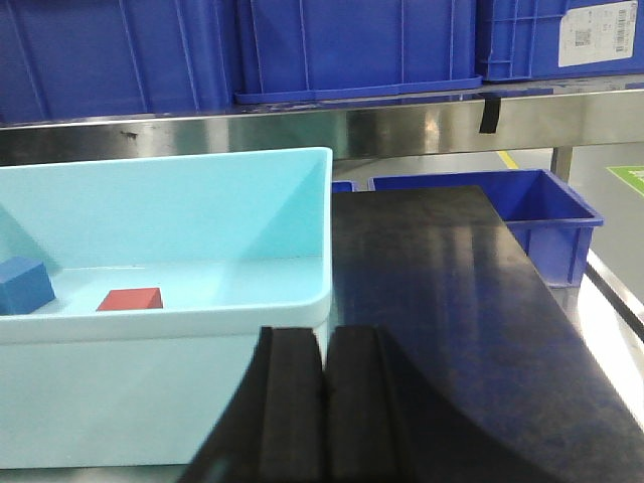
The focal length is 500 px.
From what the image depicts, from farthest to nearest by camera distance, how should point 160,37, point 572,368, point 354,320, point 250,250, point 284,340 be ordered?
point 160,37
point 250,250
point 354,320
point 572,368
point 284,340

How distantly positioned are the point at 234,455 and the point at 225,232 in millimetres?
373

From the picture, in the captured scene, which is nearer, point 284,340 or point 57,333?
point 284,340

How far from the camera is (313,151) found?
1.345ft

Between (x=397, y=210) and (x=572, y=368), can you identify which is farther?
(x=397, y=210)

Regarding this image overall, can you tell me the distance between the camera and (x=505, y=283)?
15.24 inches

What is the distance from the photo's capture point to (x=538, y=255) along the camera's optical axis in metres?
0.932

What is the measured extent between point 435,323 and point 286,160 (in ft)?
0.577

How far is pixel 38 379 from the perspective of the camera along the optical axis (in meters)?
0.225

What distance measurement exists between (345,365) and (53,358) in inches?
6.85

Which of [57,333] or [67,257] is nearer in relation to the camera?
[57,333]

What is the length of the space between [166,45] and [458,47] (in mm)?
388

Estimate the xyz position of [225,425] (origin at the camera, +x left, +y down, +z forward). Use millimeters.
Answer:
(15, 33, 83)

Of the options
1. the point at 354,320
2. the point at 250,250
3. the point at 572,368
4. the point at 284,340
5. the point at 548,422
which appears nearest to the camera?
the point at 284,340

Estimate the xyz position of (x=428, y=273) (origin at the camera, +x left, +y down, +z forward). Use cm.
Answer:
(-9.1, 3.9, 41.4)

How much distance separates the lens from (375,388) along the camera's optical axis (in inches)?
3.55

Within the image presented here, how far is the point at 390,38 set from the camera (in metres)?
0.689

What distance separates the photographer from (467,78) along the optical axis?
27.66 inches

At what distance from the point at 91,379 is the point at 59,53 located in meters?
0.533

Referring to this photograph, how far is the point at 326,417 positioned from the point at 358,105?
1.712 feet

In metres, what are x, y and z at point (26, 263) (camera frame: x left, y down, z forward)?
(0.231, 0.029, 0.398)

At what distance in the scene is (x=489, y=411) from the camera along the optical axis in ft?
0.886

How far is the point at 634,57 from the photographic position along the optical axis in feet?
2.260
